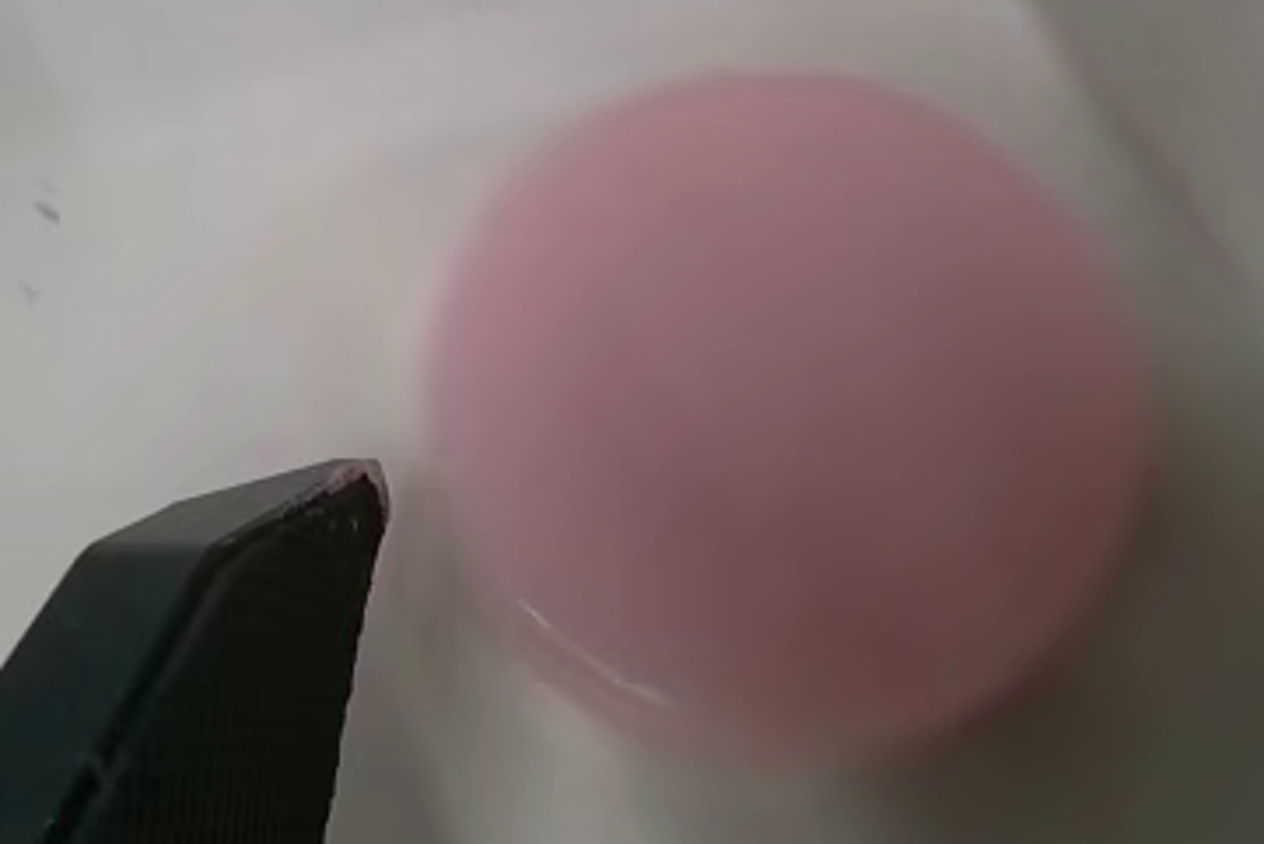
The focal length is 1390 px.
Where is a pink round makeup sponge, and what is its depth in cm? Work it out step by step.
Pixel: (789, 393)
Endpoints: (738, 81), (838, 753)
Size in pixels = √((838 − 738)² + (753 − 81)²) = 679 px
Physical size ≈ 4.9 cm
Distance = focal length × physical size / size in pixels = 1390 × 4.9 / 679 = 10.0 cm
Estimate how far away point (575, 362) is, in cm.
9.7
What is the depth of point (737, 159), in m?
0.102
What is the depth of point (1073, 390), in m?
0.098
